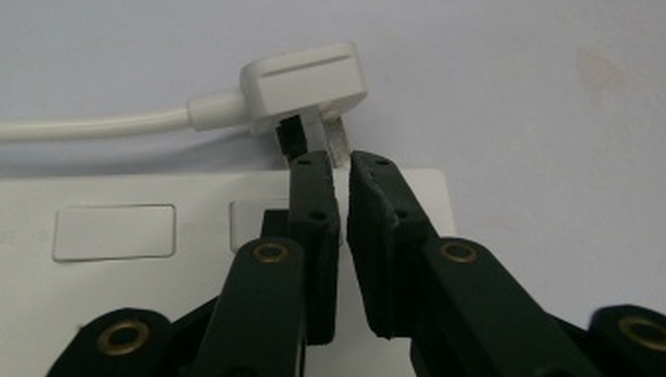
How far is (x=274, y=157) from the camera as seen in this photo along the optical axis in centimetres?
14.8

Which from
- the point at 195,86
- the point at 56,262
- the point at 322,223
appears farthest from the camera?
the point at 195,86

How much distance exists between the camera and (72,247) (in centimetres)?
10.5

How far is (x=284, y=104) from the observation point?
0.12m

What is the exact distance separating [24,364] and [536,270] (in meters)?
0.15

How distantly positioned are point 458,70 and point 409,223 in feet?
0.38

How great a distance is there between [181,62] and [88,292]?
0.291 feet

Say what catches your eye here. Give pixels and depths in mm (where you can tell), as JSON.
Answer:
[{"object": "white power strip", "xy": [38, 294], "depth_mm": 101}, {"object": "white cable", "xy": [38, 129]}, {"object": "white plug", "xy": [306, 82], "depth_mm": 121}]

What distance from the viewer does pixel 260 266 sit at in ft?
0.22

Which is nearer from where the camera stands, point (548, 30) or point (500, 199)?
point (500, 199)

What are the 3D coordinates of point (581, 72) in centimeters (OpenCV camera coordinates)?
(10.3, -4.8, 18.4)

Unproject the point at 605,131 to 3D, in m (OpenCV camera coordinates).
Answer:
(0.108, -0.023, 0.176)

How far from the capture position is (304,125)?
0.421 ft

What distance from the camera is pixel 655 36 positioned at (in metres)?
0.20

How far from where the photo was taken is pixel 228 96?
0.419 ft

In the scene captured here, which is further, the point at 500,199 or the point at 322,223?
the point at 500,199

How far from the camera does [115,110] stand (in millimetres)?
145

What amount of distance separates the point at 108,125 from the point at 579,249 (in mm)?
164
